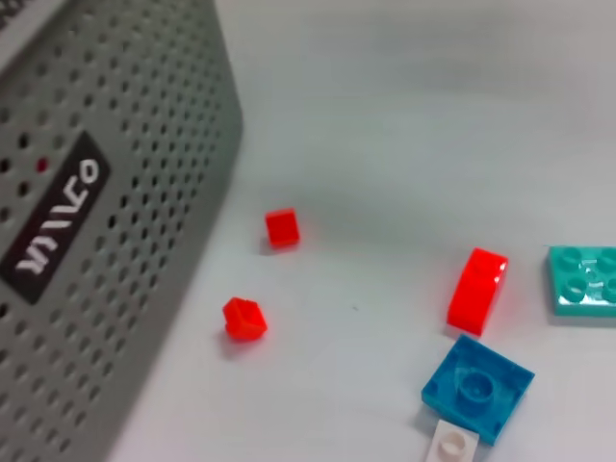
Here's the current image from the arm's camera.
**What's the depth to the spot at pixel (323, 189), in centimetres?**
32.2 cm.

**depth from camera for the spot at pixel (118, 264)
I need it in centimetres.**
22.7 cm.

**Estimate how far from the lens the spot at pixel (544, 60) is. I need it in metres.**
0.355 m.

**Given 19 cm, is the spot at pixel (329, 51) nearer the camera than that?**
Nope.

